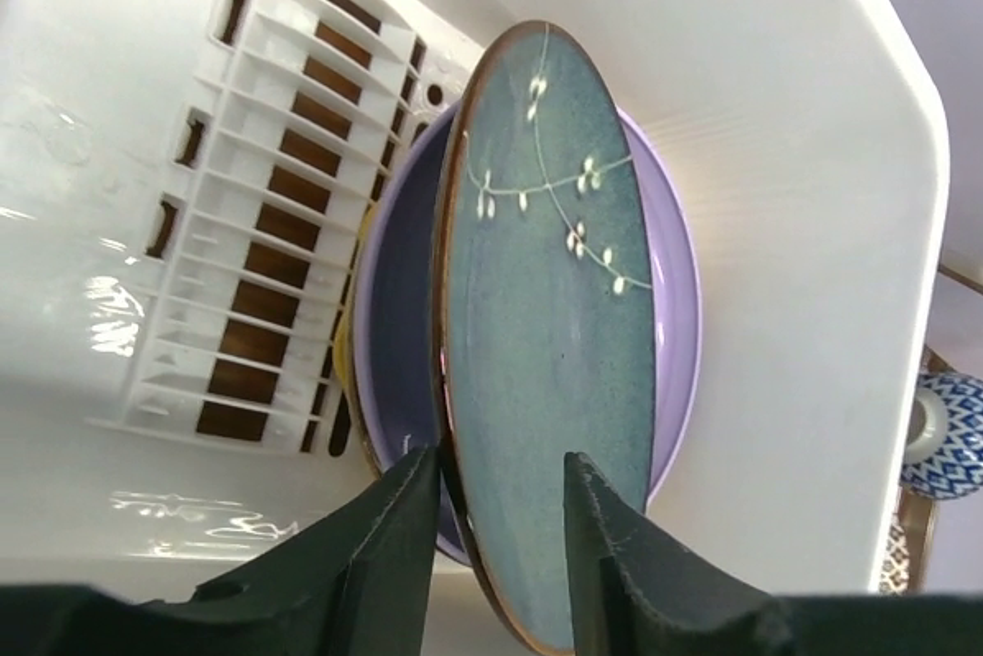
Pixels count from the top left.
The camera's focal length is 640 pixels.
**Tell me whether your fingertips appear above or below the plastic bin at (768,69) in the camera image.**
Below.

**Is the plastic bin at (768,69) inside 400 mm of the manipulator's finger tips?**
Yes.

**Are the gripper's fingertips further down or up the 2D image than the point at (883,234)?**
Down.

